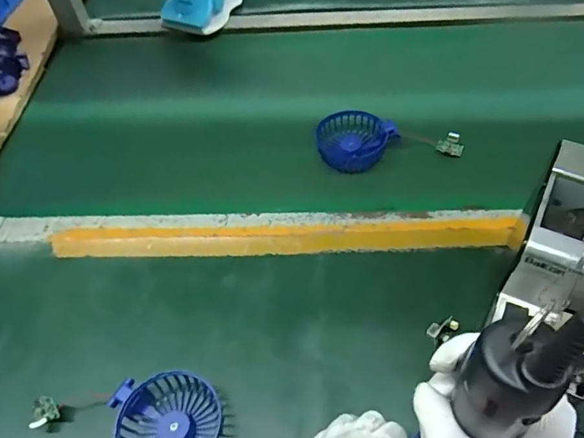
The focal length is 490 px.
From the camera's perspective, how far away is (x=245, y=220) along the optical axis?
0.571 metres

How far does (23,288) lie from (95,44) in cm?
48.9

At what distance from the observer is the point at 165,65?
2.707 ft

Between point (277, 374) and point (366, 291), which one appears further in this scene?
point (366, 291)

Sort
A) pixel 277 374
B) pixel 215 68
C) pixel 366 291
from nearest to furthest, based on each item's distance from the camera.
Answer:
1. pixel 277 374
2. pixel 366 291
3. pixel 215 68

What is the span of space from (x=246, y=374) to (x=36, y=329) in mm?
229

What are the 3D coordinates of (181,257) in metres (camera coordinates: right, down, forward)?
(-0.122, 0.045, 0.545)

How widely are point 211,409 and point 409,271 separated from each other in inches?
9.48

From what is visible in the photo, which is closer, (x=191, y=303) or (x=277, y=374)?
(x=277, y=374)

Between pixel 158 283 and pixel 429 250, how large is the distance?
29.5cm

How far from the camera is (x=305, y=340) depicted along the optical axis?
0.471 meters

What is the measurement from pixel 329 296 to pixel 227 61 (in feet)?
1.562

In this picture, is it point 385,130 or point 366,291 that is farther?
point 385,130

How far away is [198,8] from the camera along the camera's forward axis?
817 millimetres

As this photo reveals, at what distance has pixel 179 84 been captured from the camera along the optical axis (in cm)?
81.2

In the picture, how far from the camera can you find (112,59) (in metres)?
0.851

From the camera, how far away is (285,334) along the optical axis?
1.566 ft

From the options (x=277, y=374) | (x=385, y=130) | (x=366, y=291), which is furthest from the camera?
(x=385, y=130)

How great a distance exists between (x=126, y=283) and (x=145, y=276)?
0.81 inches

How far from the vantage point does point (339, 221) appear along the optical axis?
0.553 m

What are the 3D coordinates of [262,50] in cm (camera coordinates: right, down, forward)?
(-4.6, -26.7, 80.2)

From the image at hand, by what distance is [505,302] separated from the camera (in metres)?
0.385

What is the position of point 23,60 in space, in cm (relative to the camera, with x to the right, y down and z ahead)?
(-40.8, -24.0, 78.0)
